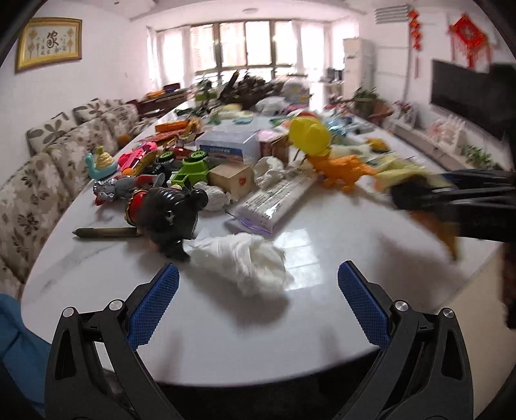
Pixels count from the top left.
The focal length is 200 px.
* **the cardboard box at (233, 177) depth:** 21.0 centimeters
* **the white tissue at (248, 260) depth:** 12.4 centimeters
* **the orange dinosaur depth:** 22.2 centimeters
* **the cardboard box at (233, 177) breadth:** 4.8 centimeters
